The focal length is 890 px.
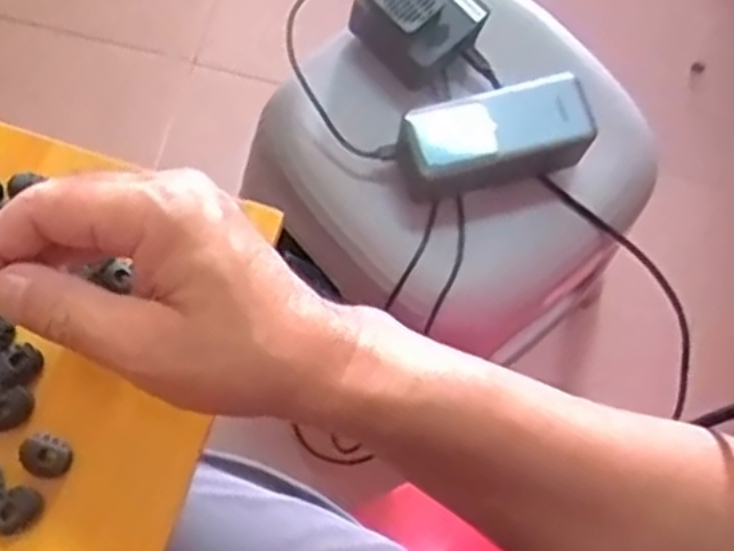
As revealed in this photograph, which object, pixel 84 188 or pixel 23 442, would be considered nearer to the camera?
pixel 84 188

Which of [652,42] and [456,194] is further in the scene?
[652,42]

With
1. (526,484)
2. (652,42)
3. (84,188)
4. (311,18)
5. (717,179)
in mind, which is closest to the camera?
(84,188)

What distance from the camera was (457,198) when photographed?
0.646m

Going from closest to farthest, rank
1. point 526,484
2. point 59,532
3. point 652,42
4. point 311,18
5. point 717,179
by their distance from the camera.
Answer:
point 526,484
point 59,532
point 311,18
point 652,42
point 717,179

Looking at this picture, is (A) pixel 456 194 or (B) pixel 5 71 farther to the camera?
(B) pixel 5 71

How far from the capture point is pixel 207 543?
42.9 cm

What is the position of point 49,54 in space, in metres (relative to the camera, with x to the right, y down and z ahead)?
(-0.381, -0.265, 1.041)

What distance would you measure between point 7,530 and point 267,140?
0.375 m

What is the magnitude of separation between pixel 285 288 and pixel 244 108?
28.59 inches

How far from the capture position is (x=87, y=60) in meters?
1.042

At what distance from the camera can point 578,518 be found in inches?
13.27

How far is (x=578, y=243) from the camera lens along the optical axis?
67.0 centimetres

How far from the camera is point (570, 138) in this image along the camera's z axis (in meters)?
0.616

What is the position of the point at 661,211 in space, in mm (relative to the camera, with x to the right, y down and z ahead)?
(383, -84, 1185)

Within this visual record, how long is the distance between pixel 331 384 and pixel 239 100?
74.5 cm

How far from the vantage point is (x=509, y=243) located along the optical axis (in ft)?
2.189

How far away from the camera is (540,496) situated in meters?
0.334

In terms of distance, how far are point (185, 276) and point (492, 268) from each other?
1.376ft

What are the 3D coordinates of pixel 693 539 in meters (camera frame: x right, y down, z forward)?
(0.120, 0.097, 0.340)

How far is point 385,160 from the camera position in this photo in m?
0.643

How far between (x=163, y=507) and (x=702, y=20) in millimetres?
824

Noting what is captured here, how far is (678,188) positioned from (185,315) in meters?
0.986
